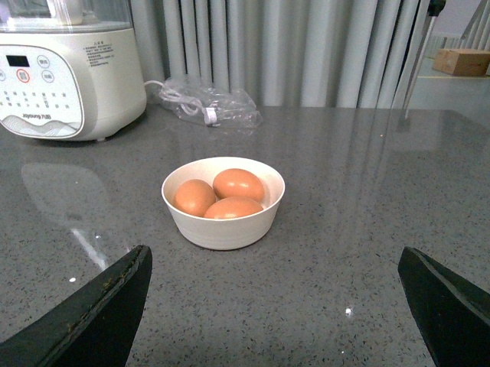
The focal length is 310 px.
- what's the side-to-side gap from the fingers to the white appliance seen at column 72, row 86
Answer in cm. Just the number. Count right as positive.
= -25.1
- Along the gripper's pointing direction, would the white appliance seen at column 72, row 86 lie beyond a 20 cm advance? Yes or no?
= yes
